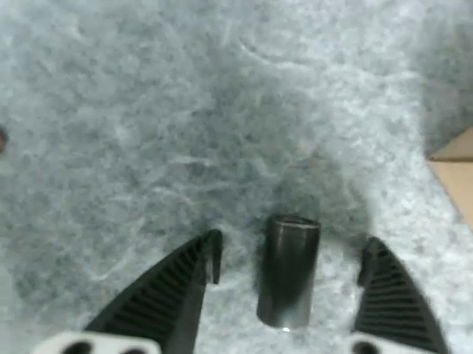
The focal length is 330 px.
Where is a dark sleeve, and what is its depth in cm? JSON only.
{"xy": [287, 268], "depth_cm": 9.9}
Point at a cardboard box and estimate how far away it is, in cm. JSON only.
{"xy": [454, 173], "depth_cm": 10.3}
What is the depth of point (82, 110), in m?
0.102
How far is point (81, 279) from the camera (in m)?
0.106
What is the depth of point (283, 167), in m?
0.107
